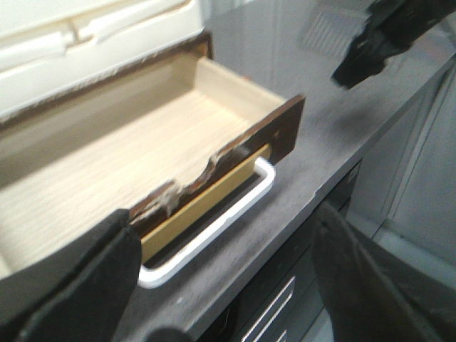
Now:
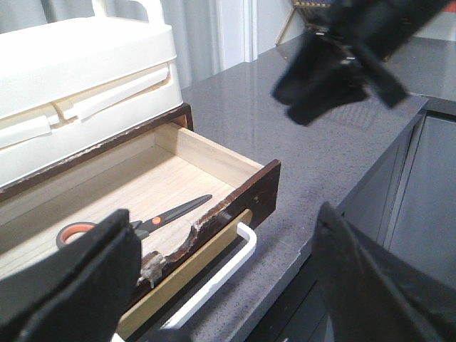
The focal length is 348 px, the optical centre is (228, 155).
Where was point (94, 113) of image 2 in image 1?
[110, 35]
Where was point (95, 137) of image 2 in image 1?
[112, 62]
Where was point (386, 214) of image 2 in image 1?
[402, 165]
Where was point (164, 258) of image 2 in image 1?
[181, 188]
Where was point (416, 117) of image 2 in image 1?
[447, 64]
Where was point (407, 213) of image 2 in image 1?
[425, 165]
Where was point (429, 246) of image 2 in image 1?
[442, 200]
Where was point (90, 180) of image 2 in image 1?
[107, 109]
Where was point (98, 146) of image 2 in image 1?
[114, 73]
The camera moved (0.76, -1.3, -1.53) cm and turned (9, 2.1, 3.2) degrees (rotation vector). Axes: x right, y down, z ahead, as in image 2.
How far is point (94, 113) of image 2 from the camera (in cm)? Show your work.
Same point in image 1: (110, 35)
Lens distortion: small
With the camera's turn undone = (110, 35) rotated by (-9, -2.1, -3.2) degrees = (96, 99)
Disparity in y = 99 - 113 = -14 px
Pixels from centre = 99 - 155 = -56 px
Depth = (focal length × move down - pixels from centre × move ahead) / disparity = (348 × (-1.3) - (-56) × (-1.53)) / (-14) = (-452.4 - 85.68) / (-14) = -538.08 / (-14) = 38.4 cm
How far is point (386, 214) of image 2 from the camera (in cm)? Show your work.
Same point in image 1: (402, 165)
Lens distortion: small
With the camera's turn undone = (402, 165) rotated by (-9, -2.1, -3.2) degrees = (391, 210)
Disparity in x = 391 - 386 = 5 px, too small to triangulate
Estimated depth ≈ 116.0 cm
